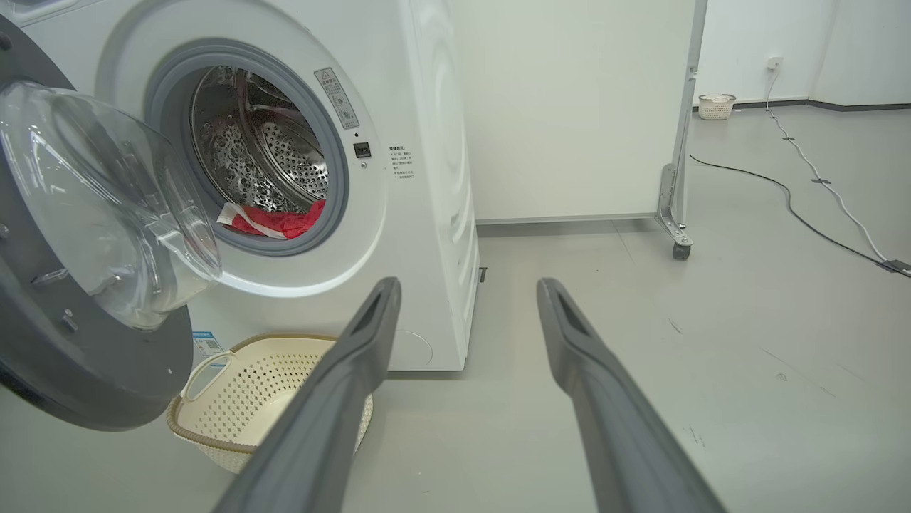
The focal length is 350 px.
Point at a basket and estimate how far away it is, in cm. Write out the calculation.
Position in the image: (235, 398)
Endpoints: (198, 446), (279, 335)
Size in pixels = √((279 − 198)² + (446 − 335)²) = 137 px
Actual size ≈ 23.1 cm
Depth = focal length × actual size ÷ size in pixels = 350 × 23.1 ÷ 137 = 59.0 cm
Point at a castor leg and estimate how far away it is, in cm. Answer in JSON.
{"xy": [680, 249], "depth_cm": 92.7}
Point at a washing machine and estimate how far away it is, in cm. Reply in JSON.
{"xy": [427, 185], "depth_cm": 48.8}
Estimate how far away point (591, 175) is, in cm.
99.8
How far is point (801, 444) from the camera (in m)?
0.494
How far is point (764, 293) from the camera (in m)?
0.785
